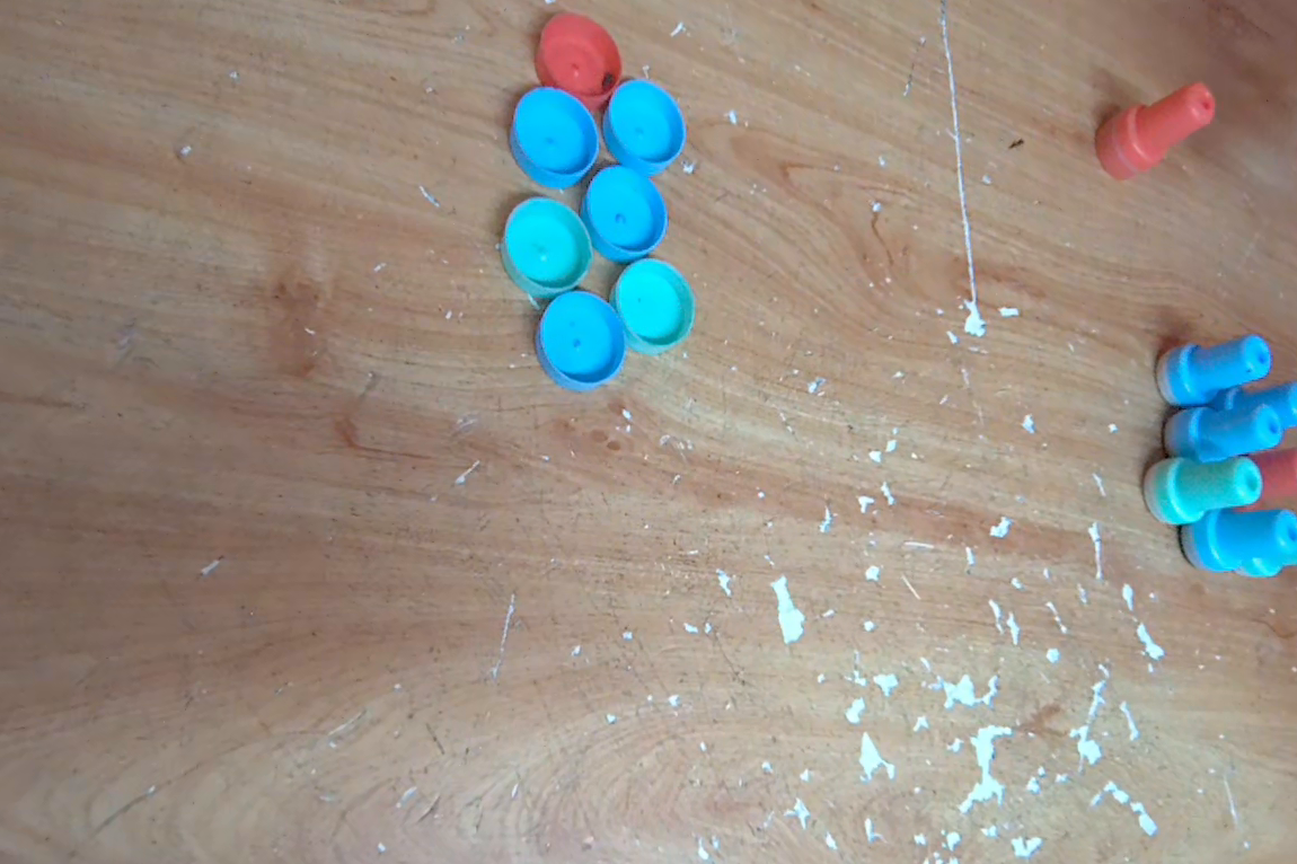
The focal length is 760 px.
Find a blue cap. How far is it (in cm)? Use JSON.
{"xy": [576, 334], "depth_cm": 22.6}
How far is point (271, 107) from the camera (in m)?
0.204
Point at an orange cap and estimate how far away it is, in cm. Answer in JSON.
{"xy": [1140, 132], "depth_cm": 32.7}
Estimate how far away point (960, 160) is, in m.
0.306
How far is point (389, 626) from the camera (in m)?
0.198
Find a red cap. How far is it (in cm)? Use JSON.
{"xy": [576, 52], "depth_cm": 23.9}
